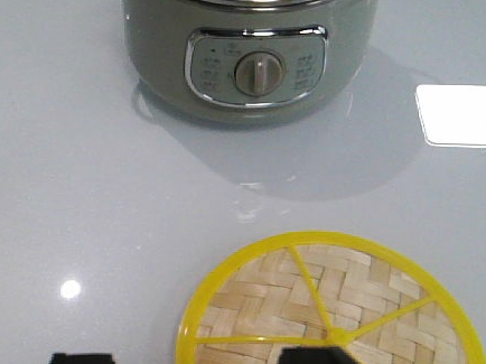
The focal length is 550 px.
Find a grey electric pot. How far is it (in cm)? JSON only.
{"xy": [232, 53], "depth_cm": 45.6}
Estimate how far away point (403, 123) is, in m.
0.556
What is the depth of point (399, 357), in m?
0.382
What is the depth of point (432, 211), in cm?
49.4
